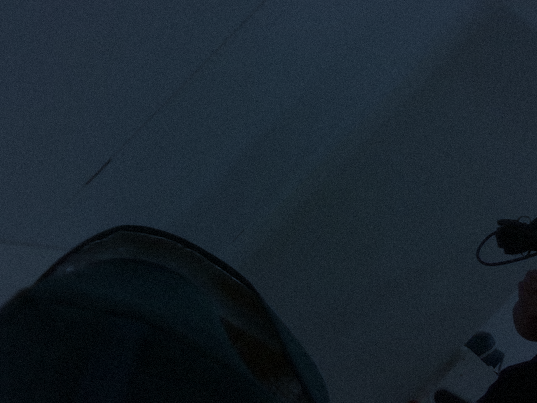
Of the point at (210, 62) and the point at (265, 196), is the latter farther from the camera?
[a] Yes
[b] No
[a]
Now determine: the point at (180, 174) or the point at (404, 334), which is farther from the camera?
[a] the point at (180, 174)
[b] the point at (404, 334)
[b]
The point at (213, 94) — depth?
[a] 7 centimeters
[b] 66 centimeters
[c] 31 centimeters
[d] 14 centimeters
[b]
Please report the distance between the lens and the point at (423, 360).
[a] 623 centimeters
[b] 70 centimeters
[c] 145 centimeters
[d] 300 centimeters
[c]
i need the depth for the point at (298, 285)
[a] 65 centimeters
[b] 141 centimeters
[b]
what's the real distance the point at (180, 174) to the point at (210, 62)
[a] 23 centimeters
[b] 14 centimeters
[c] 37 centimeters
[a]
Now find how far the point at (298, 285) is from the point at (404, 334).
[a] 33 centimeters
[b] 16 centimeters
[a]
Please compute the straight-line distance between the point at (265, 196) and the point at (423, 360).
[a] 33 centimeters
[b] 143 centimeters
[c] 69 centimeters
[c]
